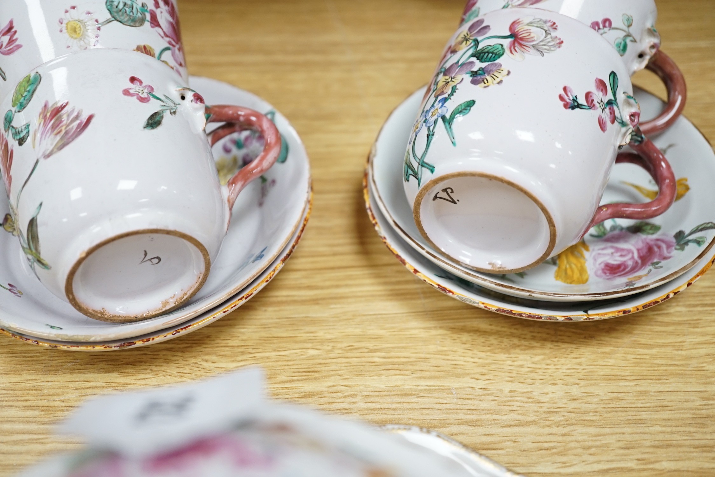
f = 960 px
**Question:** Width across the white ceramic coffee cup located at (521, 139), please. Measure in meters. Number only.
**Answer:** 0.079

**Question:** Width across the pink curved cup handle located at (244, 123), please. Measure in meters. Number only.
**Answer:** 0.022

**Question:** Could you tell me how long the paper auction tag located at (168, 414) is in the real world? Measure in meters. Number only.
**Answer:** 0.045

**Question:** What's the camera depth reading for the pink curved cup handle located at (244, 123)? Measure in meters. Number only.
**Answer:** 0.320

